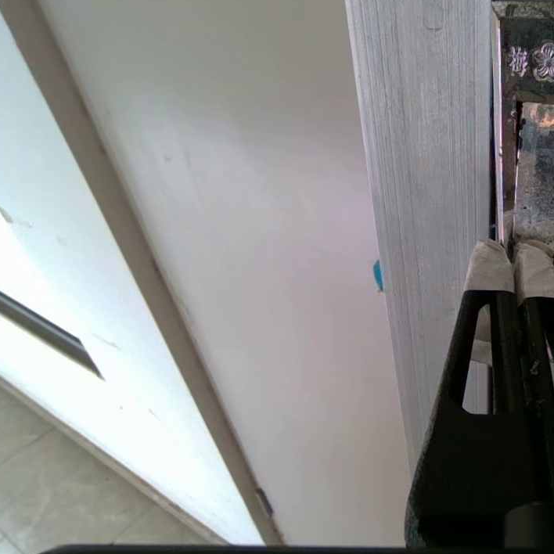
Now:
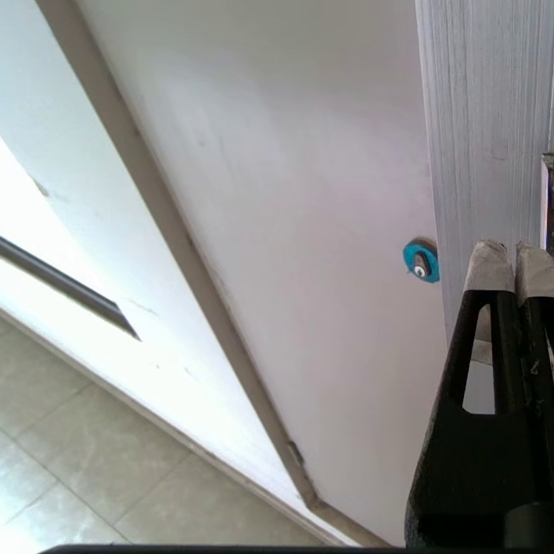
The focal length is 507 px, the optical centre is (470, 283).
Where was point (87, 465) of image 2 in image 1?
[38, 519]
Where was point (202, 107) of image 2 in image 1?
[168, 119]
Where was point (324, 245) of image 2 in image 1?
[292, 265]
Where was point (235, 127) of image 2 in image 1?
[201, 139]
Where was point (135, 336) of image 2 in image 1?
[98, 375]
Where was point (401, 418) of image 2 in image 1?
[375, 459]
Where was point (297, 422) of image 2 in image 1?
[266, 467]
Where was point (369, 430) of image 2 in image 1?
[341, 475]
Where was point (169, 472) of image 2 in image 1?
[129, 526]
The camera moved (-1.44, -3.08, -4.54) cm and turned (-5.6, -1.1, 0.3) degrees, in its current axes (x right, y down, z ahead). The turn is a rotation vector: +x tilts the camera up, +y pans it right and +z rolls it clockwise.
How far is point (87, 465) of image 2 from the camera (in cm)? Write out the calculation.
In image 1: (38, 519)
Lens distortion: too large to triangulate
Estimated depth ≈ 172.4 cm
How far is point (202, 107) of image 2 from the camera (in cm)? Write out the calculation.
In image 1: (168, 119)
Lens distortion: small
Corrected for the turn = (168, 119) rotated by (5.6, 1.1, -0.3) degrees = (169, 66)
Disparity in y = 66 - 107 = -41 px
Pixels from centre = 66 - 283 = -217 px
Depth = (focal length · move down - pixels from centre · move ahead) / disparity = (507 · (-3.08) - (-217) · (-4.54)) / (-41) = (-1561.56 - 985.18) / (-41) = -2546.74 / (-41) = 62.1 cm
